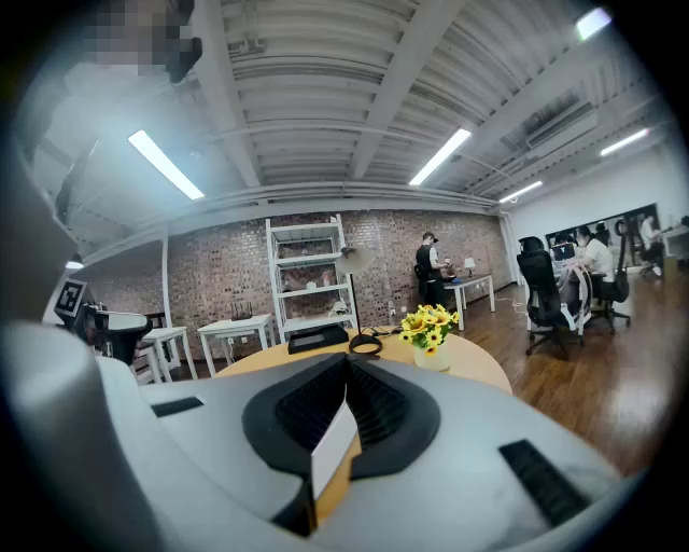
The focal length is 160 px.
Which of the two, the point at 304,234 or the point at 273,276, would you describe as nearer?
the point at 273,276

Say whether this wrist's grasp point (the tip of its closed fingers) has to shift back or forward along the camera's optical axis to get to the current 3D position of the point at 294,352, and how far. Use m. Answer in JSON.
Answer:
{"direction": "forward", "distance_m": 0.596}

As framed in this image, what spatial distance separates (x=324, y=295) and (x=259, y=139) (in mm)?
2484

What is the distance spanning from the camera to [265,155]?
1923 mm

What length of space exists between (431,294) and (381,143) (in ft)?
8.13

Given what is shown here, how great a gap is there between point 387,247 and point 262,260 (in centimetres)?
225.5

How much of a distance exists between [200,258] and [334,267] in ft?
7.93

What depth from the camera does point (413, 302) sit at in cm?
297.3

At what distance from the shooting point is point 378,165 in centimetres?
248.8

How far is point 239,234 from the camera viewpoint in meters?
2.51

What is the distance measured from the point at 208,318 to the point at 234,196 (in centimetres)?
206.5

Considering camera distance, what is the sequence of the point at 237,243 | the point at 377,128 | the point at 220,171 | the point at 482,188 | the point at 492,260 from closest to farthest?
1. the point at 377,128
2. the point at 220,171
3. the point at 237,243
4. the point at 482,188
5. the point at 492,260

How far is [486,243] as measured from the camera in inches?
143.77

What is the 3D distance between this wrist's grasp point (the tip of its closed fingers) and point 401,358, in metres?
0.52

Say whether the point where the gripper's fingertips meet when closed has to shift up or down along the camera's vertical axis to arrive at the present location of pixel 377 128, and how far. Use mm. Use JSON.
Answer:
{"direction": "up", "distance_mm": 1749}

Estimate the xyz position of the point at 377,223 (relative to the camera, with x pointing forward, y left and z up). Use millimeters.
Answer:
(3046, -630, 911)

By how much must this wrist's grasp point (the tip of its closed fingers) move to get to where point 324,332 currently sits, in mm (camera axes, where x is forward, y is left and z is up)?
(805, 112, -310)

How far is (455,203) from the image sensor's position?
3.48 meters

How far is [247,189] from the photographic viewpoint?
2.06m

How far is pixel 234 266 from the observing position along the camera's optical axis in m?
2.43

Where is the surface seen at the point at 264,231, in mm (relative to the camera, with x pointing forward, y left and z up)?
(2606, 1399, 684)

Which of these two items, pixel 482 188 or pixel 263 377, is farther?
pixel 482 188

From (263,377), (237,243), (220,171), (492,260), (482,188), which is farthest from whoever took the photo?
(492,260)

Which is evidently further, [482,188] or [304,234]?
[482,188]

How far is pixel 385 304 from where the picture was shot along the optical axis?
286.0cm

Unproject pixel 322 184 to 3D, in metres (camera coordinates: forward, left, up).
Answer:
(2.357, 0.352, 1.344)

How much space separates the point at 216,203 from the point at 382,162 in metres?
2.80
